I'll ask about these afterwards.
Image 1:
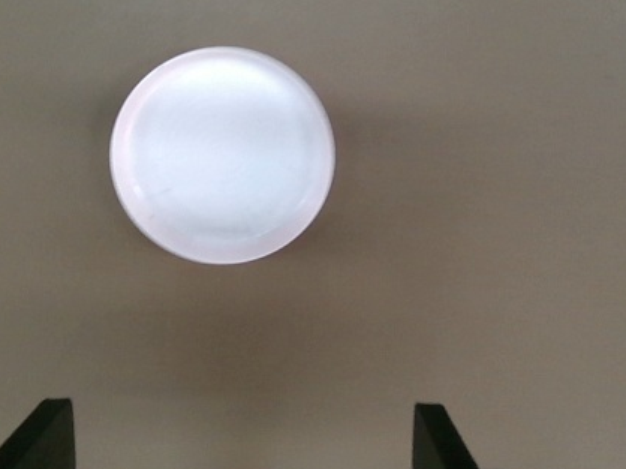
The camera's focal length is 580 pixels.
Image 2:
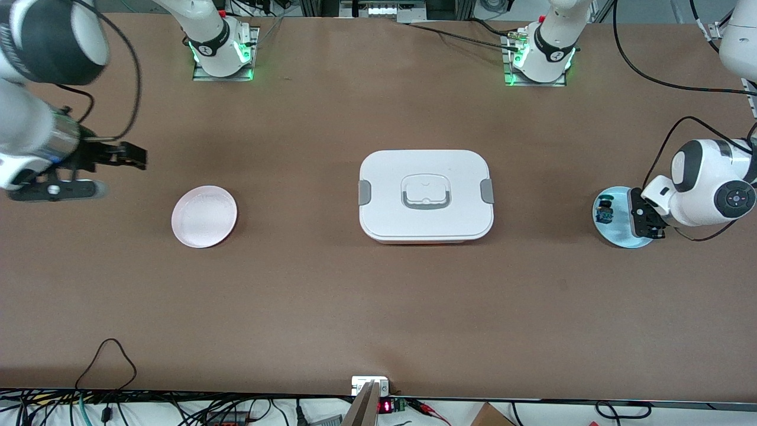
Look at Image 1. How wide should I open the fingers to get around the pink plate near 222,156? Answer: about 187 millimeters
